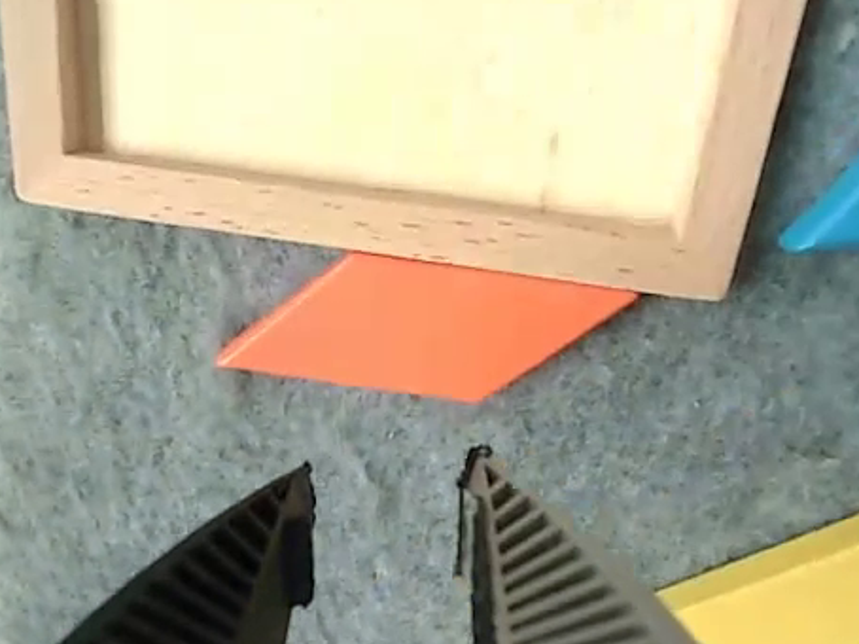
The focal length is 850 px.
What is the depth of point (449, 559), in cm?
17.5
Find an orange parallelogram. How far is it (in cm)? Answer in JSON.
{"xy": [430, 326], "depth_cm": 14.6}
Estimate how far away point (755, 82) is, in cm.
12.3
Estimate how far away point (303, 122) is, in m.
0.142
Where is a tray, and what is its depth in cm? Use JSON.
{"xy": [383, 226], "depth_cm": 14.0}
